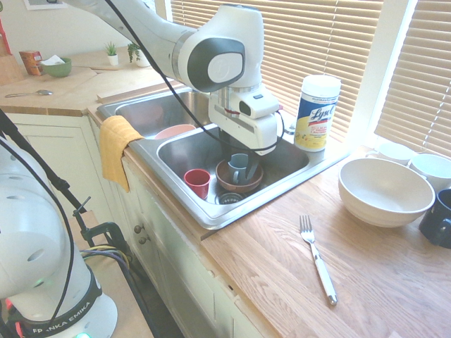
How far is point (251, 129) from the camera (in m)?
0.548
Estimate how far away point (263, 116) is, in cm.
50.8
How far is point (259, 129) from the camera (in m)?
0.514
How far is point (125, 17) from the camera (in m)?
0.424
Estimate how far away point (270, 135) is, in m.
0.529
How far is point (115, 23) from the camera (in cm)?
42.3
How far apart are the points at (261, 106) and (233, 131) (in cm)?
11.2
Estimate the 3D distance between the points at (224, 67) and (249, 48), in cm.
6.8
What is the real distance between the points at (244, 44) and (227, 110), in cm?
14.2
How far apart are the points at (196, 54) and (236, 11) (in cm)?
10.2
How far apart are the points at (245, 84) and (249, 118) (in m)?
0.062
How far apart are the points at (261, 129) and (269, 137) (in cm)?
2.8
